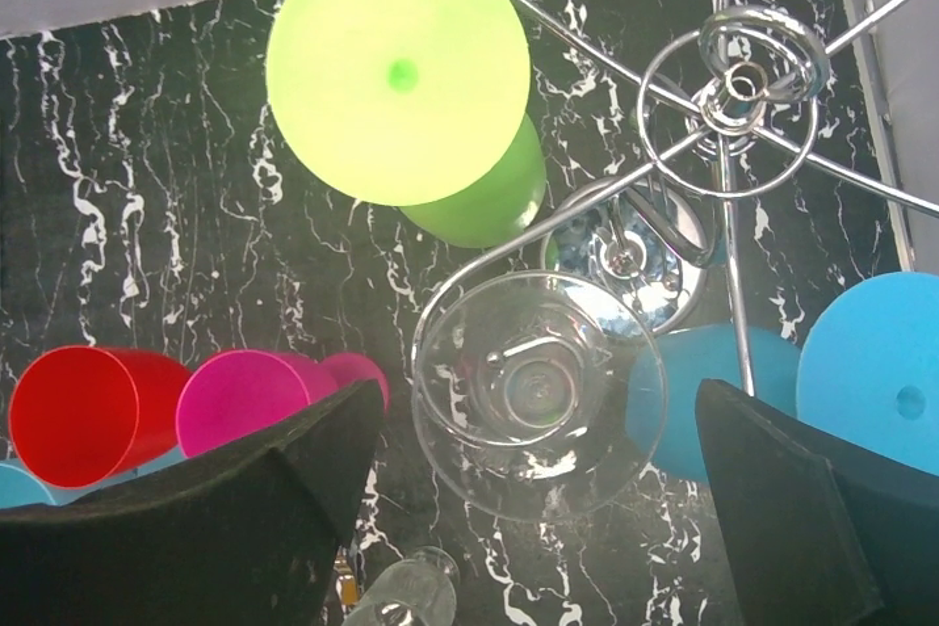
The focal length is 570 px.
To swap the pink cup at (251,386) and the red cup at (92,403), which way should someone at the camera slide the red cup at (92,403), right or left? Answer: right
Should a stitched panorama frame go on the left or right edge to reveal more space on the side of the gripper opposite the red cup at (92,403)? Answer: right
